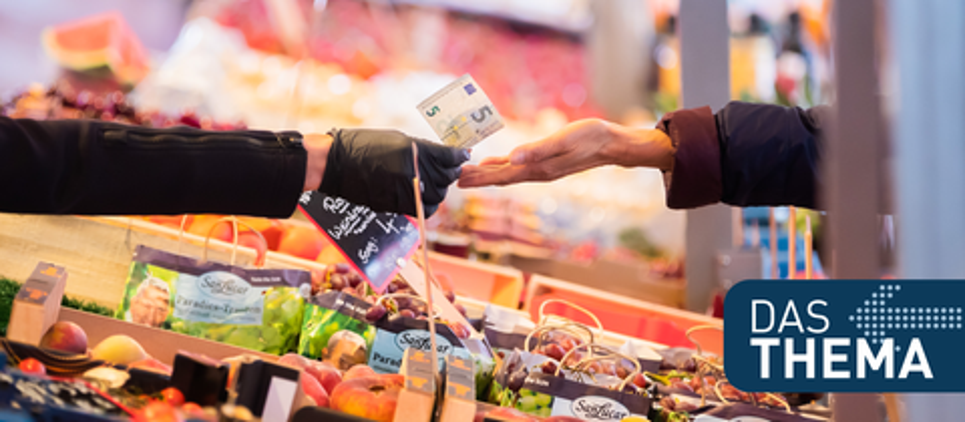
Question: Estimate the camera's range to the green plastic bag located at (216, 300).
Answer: approximately 107.8cm

